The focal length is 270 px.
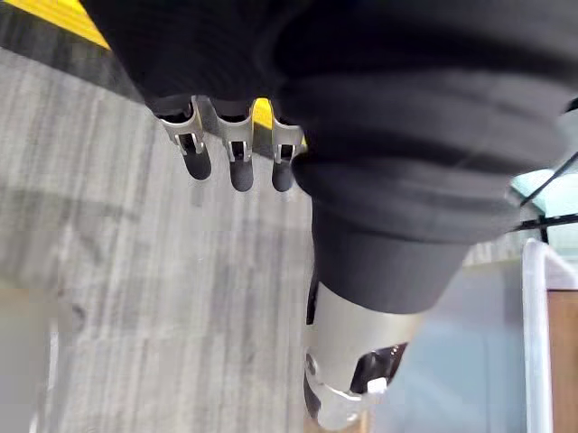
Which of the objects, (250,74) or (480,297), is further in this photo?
(480,297)

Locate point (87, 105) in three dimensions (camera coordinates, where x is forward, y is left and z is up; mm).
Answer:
(543, 413, 239)

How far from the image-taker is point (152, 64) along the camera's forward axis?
66mm

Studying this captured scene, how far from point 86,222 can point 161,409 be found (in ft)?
1.292

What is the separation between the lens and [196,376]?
0.593 meters

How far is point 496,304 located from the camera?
0.436 meters

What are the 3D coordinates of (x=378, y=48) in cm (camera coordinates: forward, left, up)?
(4.3, -1.3, 2.8)

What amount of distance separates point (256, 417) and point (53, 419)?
0.404m

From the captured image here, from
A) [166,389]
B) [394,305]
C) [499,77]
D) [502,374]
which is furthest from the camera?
[166,389]

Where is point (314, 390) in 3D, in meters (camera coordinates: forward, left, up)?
(0.096, -0.007, -0.058)

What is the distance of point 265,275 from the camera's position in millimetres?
737

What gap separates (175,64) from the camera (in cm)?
6.5

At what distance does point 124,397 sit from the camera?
504 mm

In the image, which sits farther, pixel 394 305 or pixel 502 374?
pixel 502 374

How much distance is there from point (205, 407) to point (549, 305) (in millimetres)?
664

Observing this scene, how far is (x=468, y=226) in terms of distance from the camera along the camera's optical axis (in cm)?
5.7

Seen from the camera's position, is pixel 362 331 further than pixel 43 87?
No

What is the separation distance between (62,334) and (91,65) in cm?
52.5

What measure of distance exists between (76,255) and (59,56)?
39.1cm

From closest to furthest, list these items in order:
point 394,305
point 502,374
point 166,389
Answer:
point 394,305 → point 502,374 → point 166,389

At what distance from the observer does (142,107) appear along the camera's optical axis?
608 mm

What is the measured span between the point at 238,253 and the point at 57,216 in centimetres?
36.2

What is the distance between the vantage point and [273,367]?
70.7cm
